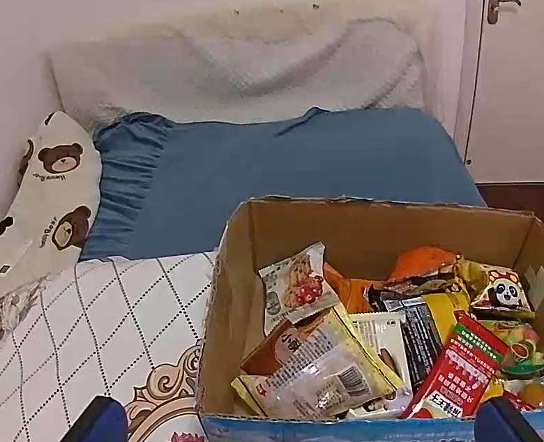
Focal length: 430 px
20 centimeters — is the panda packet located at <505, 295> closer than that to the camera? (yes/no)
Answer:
No.
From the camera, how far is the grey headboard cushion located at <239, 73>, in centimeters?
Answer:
153.5 centimeters.
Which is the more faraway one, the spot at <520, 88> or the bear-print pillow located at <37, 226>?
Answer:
The spot at <520, 88>.
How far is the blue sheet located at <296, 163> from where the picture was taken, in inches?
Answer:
53.0 inches.
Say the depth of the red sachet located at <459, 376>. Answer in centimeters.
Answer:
32.9 centimeters.
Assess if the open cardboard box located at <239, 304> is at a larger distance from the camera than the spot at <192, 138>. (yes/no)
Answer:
No.
